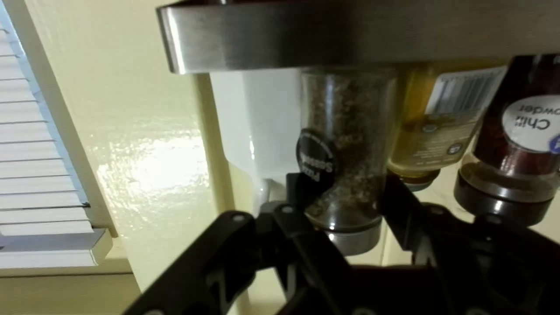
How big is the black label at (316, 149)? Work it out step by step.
Actual size ≈ 2.3 cm
Endpoints: (316, 132), (316, 181)
Apparent size = 181 − 132 = 49 px
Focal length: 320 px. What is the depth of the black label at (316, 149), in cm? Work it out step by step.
Distance = focal length × actual size ÷ apparent size = 320 × 2.3 ÷ 49 = 15.0 cm
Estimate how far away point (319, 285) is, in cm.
7.8
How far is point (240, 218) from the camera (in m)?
0.12
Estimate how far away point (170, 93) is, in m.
0.20
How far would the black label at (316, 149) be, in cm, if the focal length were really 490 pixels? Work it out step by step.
Distance = focal length × actual size ÷ apparent size = 490 × 2.3 ÷ 49 = 23.0 cm
